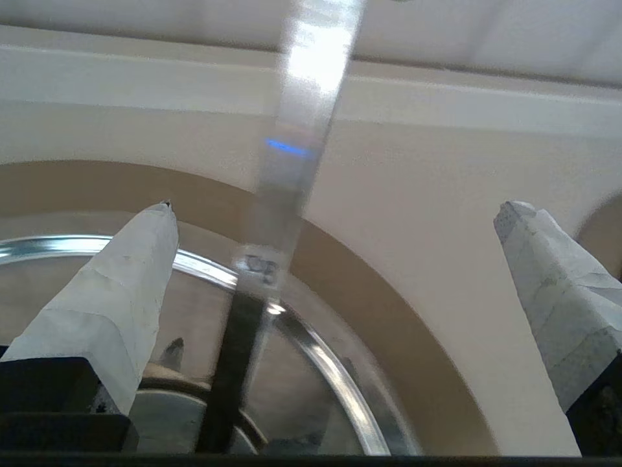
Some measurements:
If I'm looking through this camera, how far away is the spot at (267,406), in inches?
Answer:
6.2
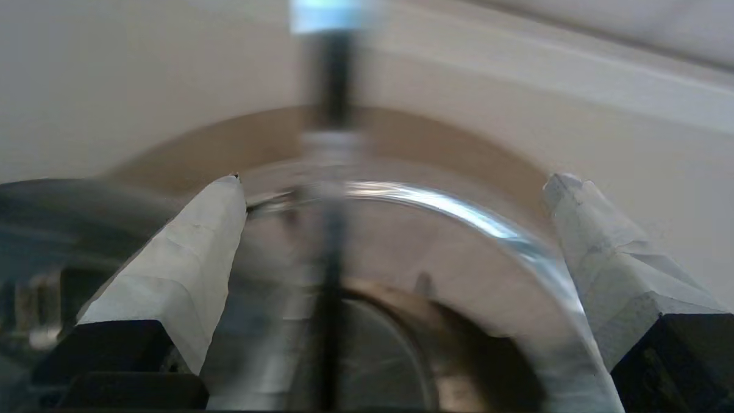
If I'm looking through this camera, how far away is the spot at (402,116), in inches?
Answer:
8.2
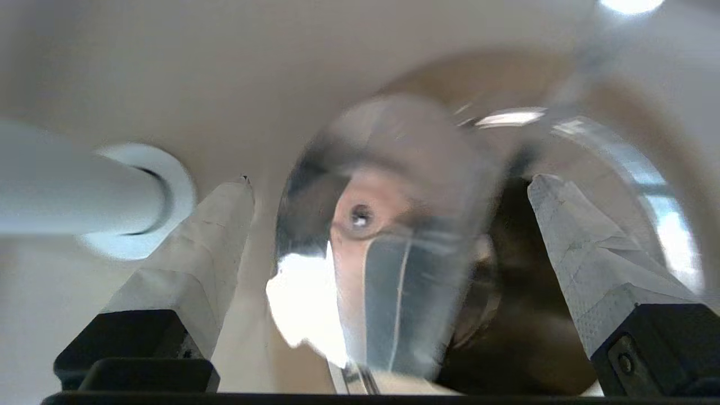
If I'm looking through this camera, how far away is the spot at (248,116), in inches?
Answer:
8.4
